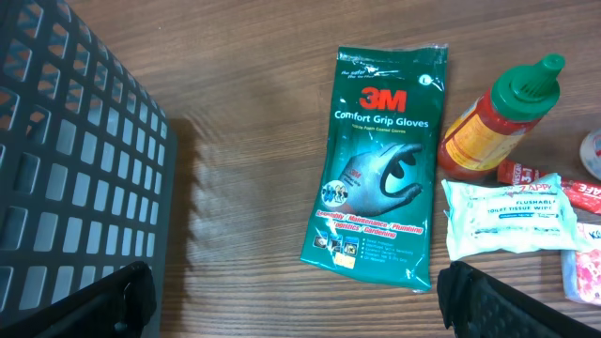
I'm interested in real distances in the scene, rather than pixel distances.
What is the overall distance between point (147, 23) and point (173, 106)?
0.613 feet

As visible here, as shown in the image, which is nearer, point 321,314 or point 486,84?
point 321,314

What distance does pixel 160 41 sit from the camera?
0.51 meters

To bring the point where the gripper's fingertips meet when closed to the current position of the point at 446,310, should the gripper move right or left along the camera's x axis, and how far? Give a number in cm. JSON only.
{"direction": "right", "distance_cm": 4.7}

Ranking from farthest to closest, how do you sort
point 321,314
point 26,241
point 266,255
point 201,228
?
1. point 201,228
2. point 266,255
3. point 321,314
4. point 26,241

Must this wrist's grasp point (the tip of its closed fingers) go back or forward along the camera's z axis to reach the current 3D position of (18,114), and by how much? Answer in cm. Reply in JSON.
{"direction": "forward", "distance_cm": 10.4}

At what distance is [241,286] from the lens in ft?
1.18

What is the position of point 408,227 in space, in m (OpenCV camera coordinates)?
(0.115, 0.063, 0.330)

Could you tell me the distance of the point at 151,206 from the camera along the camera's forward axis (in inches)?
13.77

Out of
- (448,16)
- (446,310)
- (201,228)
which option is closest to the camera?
(446,310)

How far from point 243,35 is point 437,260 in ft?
1.37

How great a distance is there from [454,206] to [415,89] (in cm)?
15.2

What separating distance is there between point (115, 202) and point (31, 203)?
0.08 meters

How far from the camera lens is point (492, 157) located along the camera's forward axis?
0.928ft

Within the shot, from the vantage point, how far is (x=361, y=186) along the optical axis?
0.35 metres

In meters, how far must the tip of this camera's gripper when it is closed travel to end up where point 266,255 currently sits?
0.28

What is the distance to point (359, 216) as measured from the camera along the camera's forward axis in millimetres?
340

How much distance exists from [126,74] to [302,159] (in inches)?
8.68

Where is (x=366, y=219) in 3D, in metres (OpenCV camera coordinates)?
(0.072, 0.055, 0.338)

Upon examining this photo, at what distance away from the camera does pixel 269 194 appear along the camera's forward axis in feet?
1.27

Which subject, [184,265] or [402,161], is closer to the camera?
[402,161]

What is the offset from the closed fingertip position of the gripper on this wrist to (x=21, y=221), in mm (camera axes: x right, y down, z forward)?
(-184, 0, 104)

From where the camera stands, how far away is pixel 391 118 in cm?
37.2

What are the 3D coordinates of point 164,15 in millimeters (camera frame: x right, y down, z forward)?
(-237, -267, 522)

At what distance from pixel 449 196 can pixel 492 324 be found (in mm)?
272

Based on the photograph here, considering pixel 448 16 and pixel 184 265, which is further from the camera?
pixel 448 16

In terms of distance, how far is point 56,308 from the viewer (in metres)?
0.06
